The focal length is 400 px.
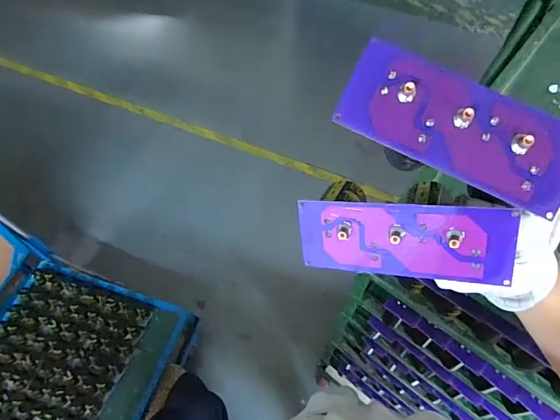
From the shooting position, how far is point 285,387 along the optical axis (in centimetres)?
131.2

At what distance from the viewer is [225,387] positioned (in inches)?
53.73

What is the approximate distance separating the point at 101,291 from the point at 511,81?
1.23 meters

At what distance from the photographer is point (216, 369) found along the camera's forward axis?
1.40 meters

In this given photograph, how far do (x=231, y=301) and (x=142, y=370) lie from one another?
1.392 ft

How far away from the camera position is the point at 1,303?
1.32 m

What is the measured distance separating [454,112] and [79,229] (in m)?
1.80

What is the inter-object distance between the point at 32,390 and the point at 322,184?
130.6 centimetres

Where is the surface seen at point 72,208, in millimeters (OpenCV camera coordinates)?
(-933, -5, 1811)

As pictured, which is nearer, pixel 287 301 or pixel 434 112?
pixel 434 112

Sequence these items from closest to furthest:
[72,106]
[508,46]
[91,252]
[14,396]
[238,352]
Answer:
[508,46], [14,396], [238,352], [91,252], [72,106]

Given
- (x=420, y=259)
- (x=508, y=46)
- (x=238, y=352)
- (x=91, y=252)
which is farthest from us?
(x=91, y=252)

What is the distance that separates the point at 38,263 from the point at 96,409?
21.44 inches

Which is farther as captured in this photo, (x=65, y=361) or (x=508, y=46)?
(x=65, y=361)

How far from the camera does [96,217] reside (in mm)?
1823

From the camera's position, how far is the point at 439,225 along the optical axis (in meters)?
0.25

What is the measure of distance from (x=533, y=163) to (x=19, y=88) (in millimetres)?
2437

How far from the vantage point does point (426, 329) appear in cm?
58.3

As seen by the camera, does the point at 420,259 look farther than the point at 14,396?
No

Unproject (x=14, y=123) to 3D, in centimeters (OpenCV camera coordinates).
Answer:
(-121.9, -39.5, 187.0)

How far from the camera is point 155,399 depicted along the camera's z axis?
1193 millimetres

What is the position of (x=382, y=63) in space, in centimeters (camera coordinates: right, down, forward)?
(6.1, -8.6, 23.6)

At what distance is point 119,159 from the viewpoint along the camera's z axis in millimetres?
2003
